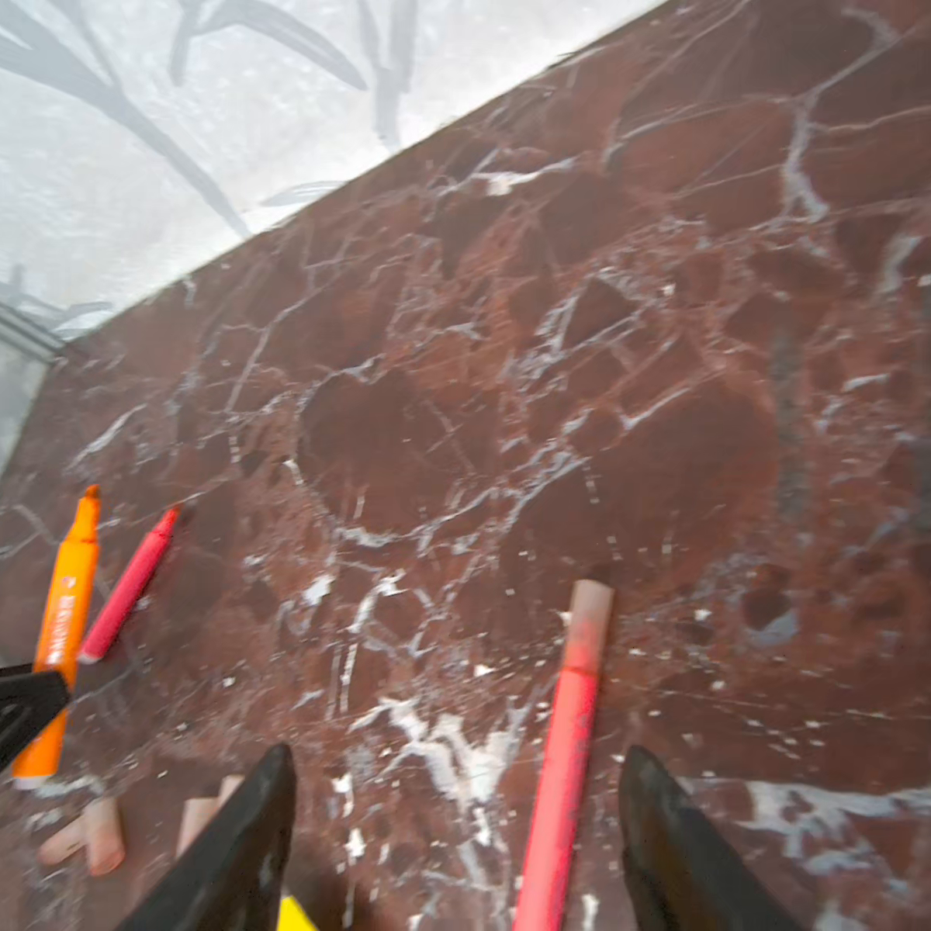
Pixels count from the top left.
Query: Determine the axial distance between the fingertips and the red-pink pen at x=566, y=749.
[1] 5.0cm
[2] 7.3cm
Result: [2]
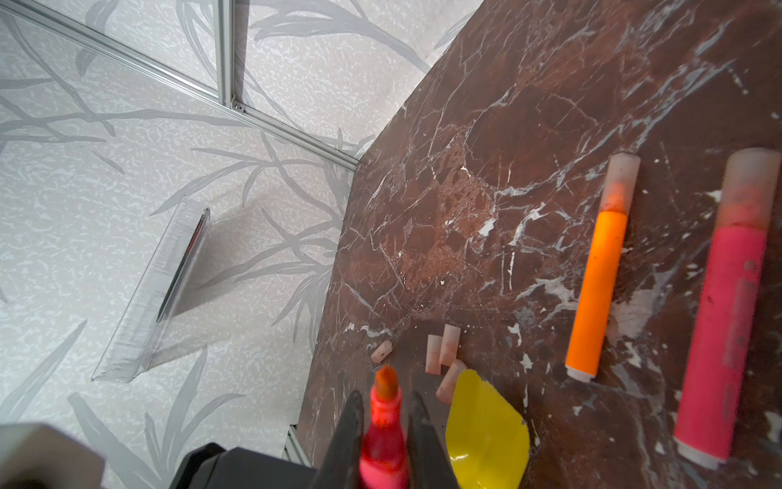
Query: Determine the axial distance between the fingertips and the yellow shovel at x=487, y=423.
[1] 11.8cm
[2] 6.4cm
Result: [2]
